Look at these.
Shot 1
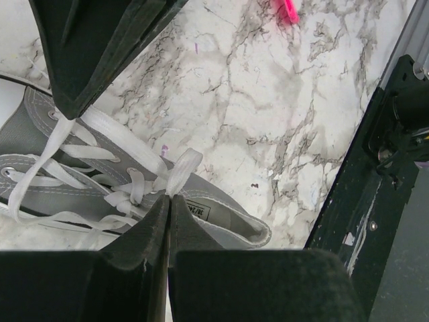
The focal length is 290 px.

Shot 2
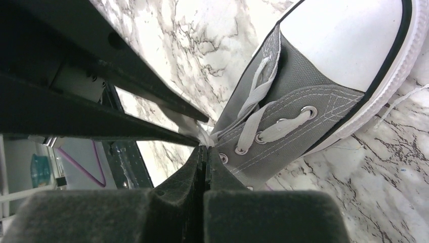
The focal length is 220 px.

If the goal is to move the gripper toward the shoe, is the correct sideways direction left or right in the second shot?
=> right
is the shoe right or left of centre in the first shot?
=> left
